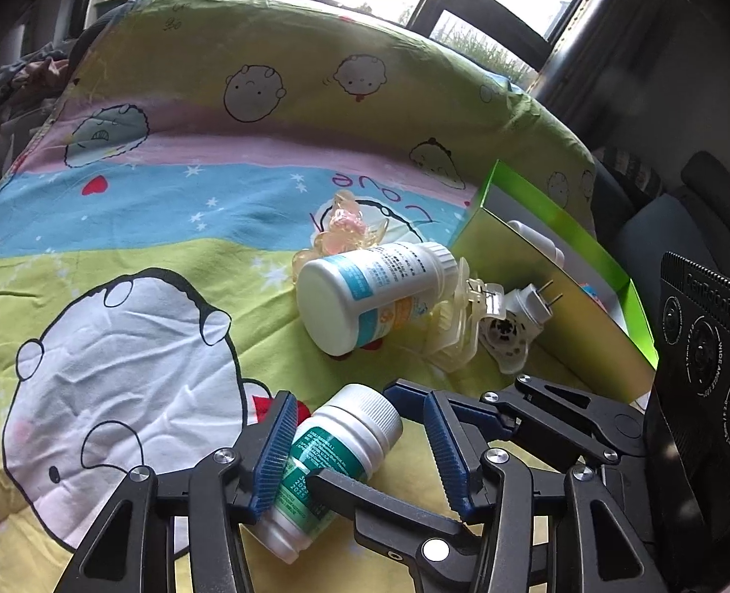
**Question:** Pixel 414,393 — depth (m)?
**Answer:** I'd estimate 0.124 m.

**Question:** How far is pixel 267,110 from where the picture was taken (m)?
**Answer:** 0.312 m from the camera.

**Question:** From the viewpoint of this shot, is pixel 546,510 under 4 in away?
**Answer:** Yes

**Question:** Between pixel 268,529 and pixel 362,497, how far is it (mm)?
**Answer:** 36 mm

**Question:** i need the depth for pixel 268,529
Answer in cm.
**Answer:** The depth is 7.5 cm.

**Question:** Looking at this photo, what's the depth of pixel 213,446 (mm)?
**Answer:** 116 mm.

